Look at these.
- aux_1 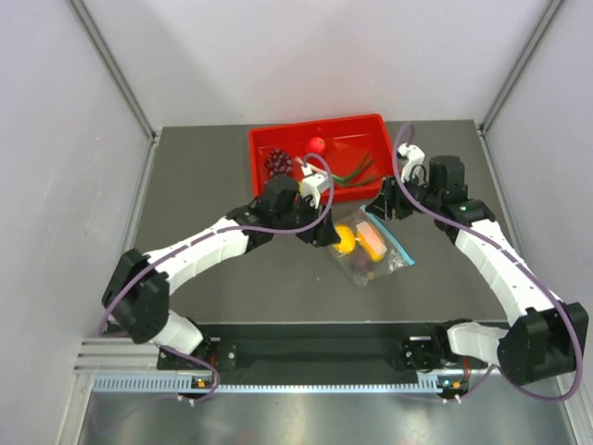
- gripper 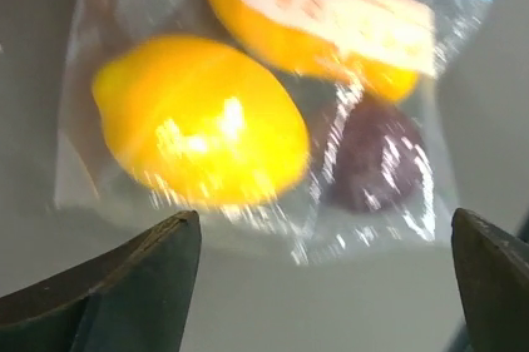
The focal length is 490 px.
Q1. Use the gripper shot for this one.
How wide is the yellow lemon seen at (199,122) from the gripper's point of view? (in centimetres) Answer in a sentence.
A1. Side to side, the width of the yellow lemon seen at (199,122) is about 6.8 centimetres.

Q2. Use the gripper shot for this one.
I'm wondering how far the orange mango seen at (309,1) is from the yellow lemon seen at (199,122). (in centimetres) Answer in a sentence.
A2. In the real scene, the yellow lemon seen at (199,122) and the orange mango seen at (309,1) are separated by 6.8 centimetres, point to point.

